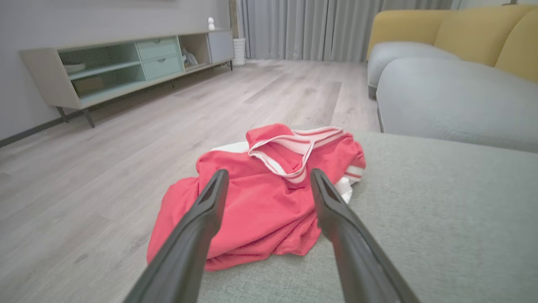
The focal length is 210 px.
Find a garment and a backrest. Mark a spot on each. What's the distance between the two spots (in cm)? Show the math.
Garment: pixel (270, 220), depth ≈ 20.1 cm
Backrest: pixel (475, 30), depth ≈ 136.3 cm
Difference across the image ≈ 177.4 cm
Depth difference = 136.3 − 20.1 = 116.2 cm
Distance = √(difference across the image² + depth difference²) = √(177.4² + 116.2²) = 212.1 cm
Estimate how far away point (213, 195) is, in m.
0.086
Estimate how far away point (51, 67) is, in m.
1.160
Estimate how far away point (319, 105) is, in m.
1.608
